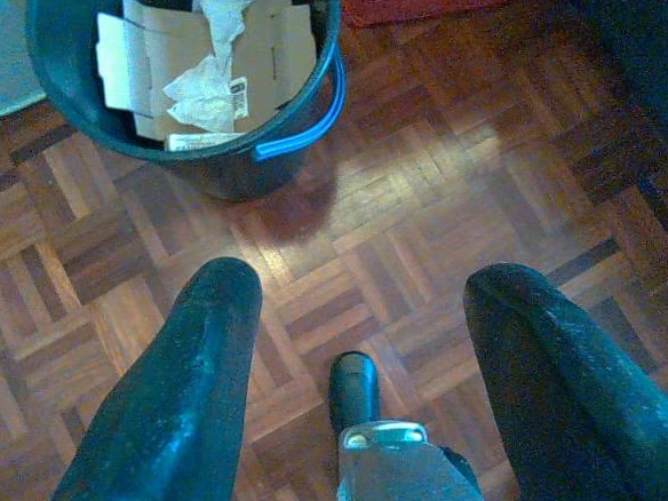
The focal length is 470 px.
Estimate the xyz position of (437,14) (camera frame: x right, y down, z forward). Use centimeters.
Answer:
(15.9, -36.4, 71.8)

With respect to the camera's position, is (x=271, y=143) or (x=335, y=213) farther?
(x=335, y=213)

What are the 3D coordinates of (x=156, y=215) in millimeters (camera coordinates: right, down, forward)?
(-267, -52, 692)

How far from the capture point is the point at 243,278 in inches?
3.60

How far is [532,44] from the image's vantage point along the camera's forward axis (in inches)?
28.05

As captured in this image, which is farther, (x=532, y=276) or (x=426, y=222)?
(x=426, y=222)

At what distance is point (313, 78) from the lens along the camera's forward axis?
416 millimetres

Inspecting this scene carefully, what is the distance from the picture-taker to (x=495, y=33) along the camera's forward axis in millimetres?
715

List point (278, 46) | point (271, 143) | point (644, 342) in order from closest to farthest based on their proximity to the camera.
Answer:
point (271, 143)
point (278, 46)
point (644, 342)

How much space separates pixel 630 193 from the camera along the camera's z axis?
68.7 centimetres

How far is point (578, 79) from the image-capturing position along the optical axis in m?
0.705

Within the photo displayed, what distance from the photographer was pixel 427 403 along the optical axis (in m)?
0.658

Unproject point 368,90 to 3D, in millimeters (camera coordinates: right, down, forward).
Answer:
(53, -242, 709)

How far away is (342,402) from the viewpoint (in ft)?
1.995

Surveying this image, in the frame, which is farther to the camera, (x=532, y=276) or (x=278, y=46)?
(x=278, y=46)

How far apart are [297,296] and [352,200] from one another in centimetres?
16.4

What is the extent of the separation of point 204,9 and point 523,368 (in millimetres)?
615

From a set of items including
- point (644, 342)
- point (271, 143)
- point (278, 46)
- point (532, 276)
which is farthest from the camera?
point (644, 342)

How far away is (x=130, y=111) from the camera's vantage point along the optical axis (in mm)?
541

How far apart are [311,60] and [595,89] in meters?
0.459

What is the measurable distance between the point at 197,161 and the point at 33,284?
1.459 ft

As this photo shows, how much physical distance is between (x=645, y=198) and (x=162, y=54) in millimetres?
700

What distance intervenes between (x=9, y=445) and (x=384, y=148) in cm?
69.9
